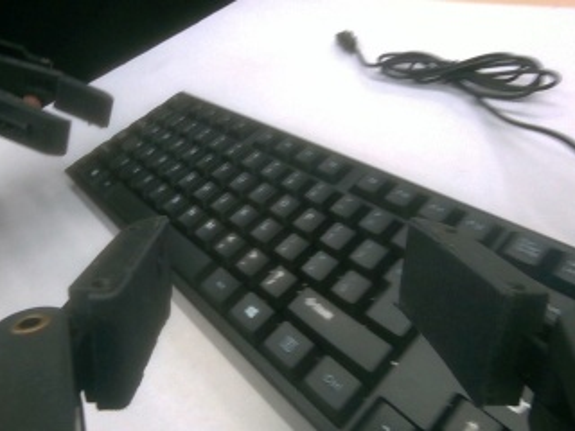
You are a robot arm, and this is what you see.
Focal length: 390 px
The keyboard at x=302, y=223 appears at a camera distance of 21.0 centimeters.
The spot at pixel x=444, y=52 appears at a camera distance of 35.1 centimeters.
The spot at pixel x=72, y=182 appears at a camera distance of 31.8 centimeters.
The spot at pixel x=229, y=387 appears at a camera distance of 17.7 centimeters.
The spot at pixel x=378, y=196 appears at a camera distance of 21.4 centimeters.
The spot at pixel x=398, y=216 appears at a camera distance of 20.8 centimeters.
